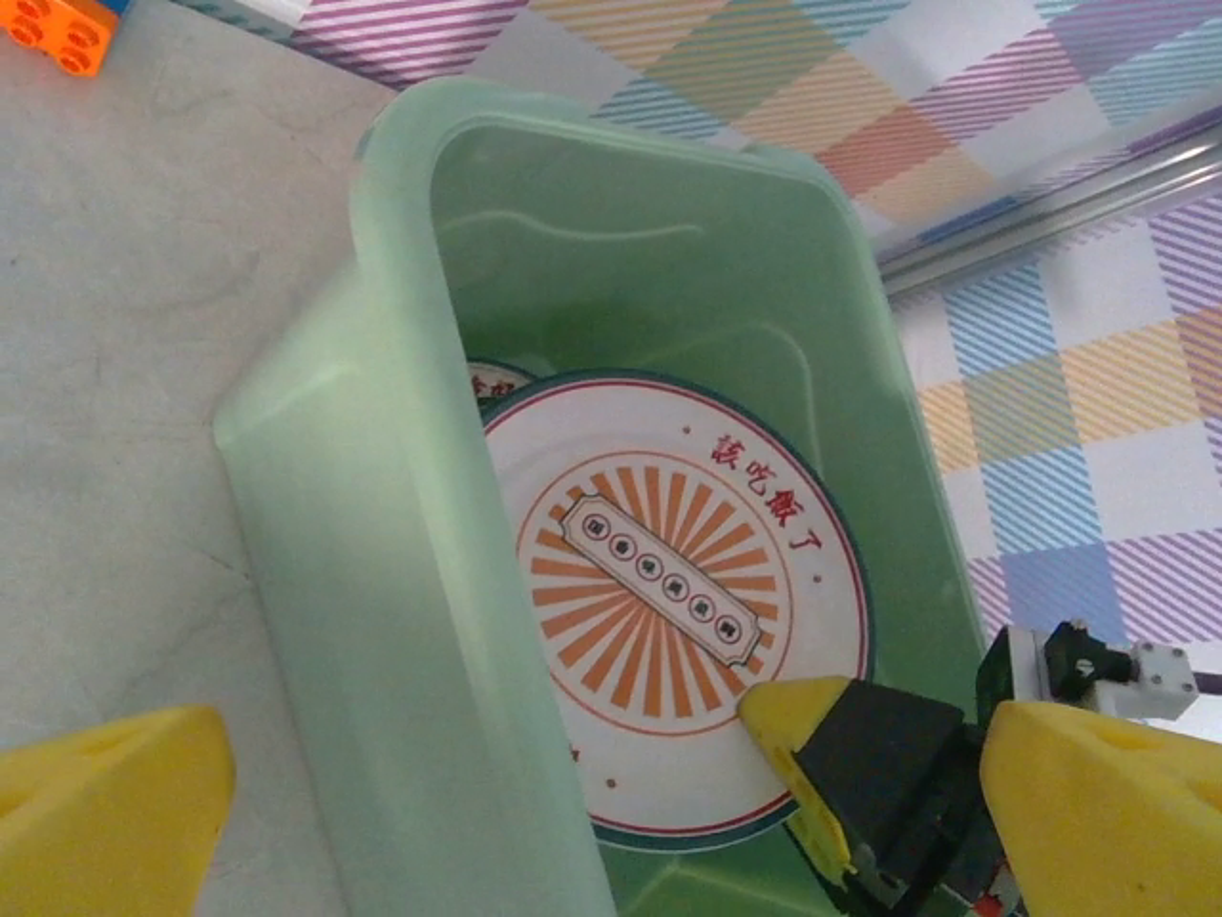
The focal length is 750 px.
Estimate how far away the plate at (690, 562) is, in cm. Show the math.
Physical span: about 17.5 cm
Opposite edges: (638, 376), (761, 829)
Apparent span = sqrt((761 - 638)^2 + (829 - 376)^2) = 469 px
Depth = focal length * physical span / apparent span = 750 * 17.5 / 469 = 28.0 cm
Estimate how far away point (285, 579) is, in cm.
27.7
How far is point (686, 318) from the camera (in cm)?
38.0
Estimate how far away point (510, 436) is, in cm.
28.9
